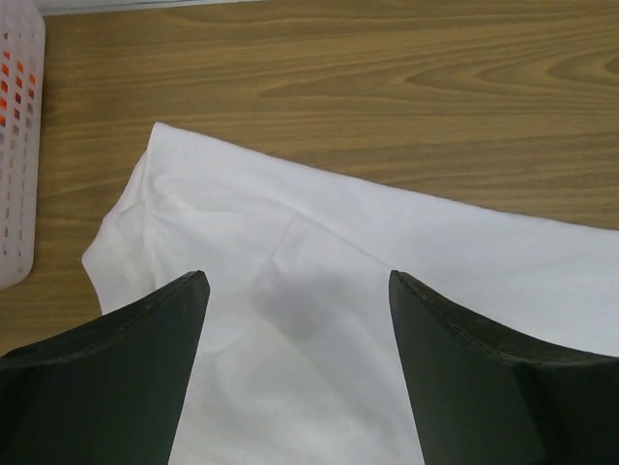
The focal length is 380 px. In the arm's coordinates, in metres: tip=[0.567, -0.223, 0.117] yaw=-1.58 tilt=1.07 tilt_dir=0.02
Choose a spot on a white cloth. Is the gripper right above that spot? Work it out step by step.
White cloth: pixel (297, 382)
Spot straight below the gripper: (310, 289)
Gap right in the image ≈ -0.008 m
Gap up in the image ≈ -0.056 m
Image right, in the arm's axes = (cos(yaw), sin(yaw)) = (cos(-1.58), sin(-1.58)) = (-0.009, -1.000)
Image up, in the arm's axes = (-sin(yaw), cos(yaw)) = (1.000, -0.009)
Move = gap right × image right + gap up × image up = -0.008 × (-0.009, -1.000) + (-0.056) × (1.000, -0.009) = (-0.056, 0.009) m
Goal = tip + move = (0.567, -0.223) + (-0.056, 0.009) = (0.511, -0.214) m
Length of the move = √((-0.056)² + 0.009²) = 0.057 m
Lined up (within 0.02 m)? 0.057 ≥ 0.02, so no
